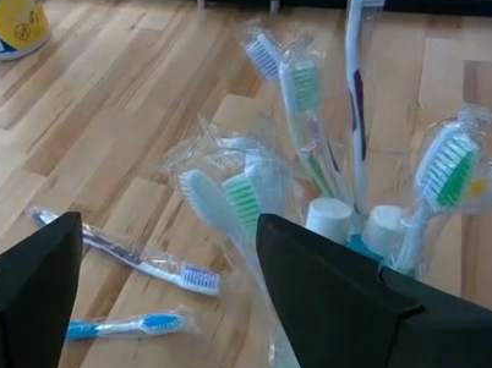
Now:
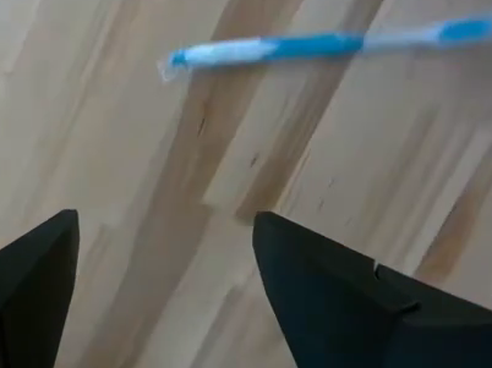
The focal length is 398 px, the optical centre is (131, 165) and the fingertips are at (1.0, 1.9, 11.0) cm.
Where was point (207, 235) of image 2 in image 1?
out of view
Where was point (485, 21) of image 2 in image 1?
[178, 317]
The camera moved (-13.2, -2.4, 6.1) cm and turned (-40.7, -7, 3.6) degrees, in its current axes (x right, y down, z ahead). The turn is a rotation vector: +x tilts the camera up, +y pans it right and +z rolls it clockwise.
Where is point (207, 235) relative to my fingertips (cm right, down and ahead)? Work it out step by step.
Same point in image 1: out of view, so can't triangulate
Depth by eye ≈ 27.0 cm
Right of the camera = (x − centre x) × depth / focal length = (207 − 131) × 27.0 / 398 = 5.2 cm
Down from the camera = (y − centre y) × depth / focal length = (235 − 165) × 27.0 / 398 = 4.7 cm
Offset = (right, down, depth) − fingertips = (5.2, 4.7, 27.0) − (1.0, 1.9, 11.0) = (4.2, 2.8, 16.0) cm
If I closed now, would that point be between the fingertips? no
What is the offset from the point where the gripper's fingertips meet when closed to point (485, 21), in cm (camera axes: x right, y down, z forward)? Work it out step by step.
Same point in image 1: (178, 317)
Lens distortion: small
Corrected for the turn = (178, 317) rotated by (40.7, 7, -3.6) degrees = (230, 17)
Parallax in x = 230 − 485 = -255 px
Pixels from centre = 230 − 131 = 99 px
Depth = (focal length × move right − pixels from centre × move ahead) / parallax = (398 × (-13.2) − 99 × 6.1) / (-255) = (-5253.6 − 603.9) / (-255) = -5857.5 / (-255) = 23.0 cm
Right of the camera ≈ 20.8 cm
Down from the camera ≈ -8.4 cm
Offset = (right, down, depth) − fingertips = (20.8, -8.4, 23.0) − (1.0, 1.9, 11.0) = (19.8, -10.3, 12.0) cm
If I closed now, would that point be between the fingertips? no
